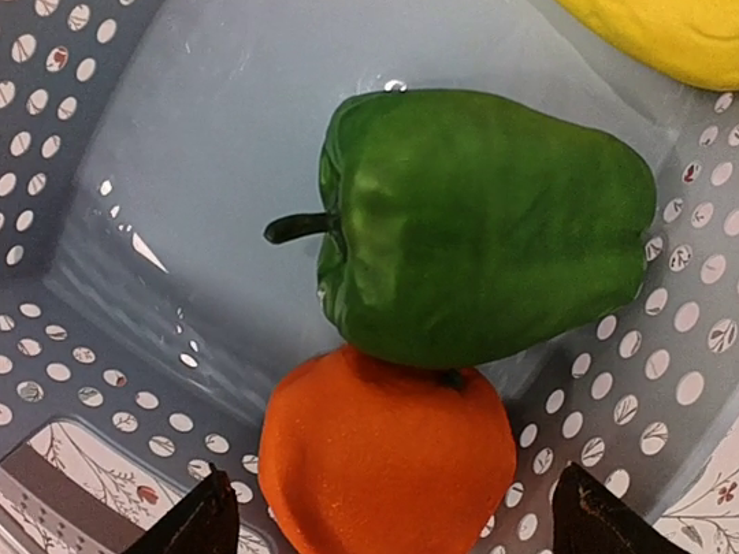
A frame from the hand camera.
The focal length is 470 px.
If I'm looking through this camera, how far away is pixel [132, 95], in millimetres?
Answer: The depth is 151 mm.
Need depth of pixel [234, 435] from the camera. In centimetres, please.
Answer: Depth: 15.9 cm.
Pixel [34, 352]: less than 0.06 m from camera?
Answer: no
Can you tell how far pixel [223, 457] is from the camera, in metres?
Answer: Pixel [223, 457] sits about 0.147 m away.
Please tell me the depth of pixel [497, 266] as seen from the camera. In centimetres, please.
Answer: Close to 9.3 cm.
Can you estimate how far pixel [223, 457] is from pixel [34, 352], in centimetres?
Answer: I get 7.6 cm.
